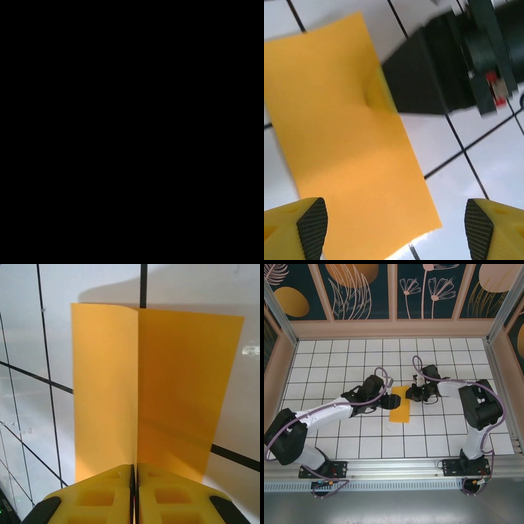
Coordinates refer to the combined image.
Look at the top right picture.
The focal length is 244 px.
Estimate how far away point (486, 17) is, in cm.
12.1
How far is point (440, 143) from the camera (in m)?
0.246
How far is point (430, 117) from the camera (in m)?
0.247
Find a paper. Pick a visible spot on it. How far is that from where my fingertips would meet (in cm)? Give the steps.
Where the fingertips would meet: pixel (396, 209), depth ≈ 9.4 cm
Paper: pixel (338, 150), depth ≈ 20.0 cm
Ahead = object depth − fingertip depth = 20.0 − 9.4 = 10.6 cm
Right of the fingertips ≈ -4.6 cm
Down from the fingertips ≈ -1.0 cm
Straight-line distance = √(ahead² + right² + down²) = √(10.6² + (-4.6)² + (-1.0)²) = 11.6 cm
